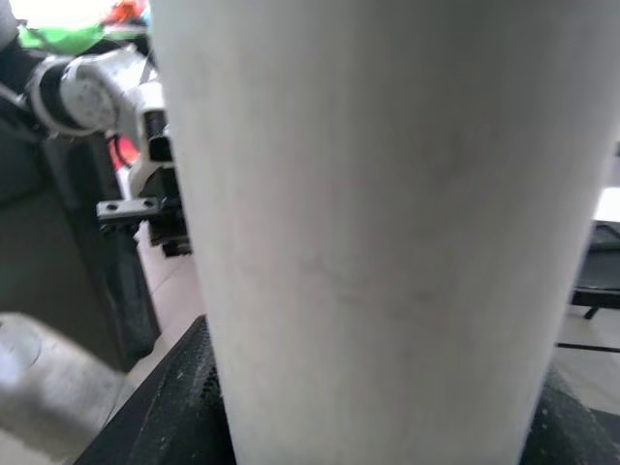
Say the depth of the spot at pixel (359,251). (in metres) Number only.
0.049
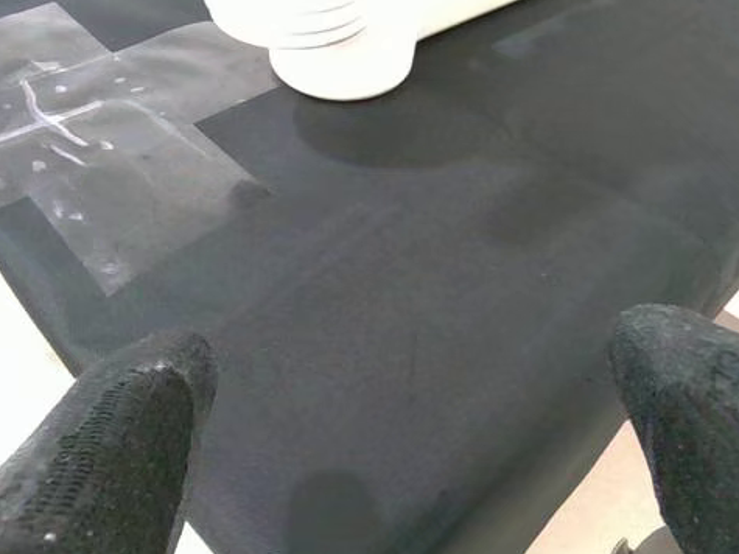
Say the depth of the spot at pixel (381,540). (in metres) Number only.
0.135
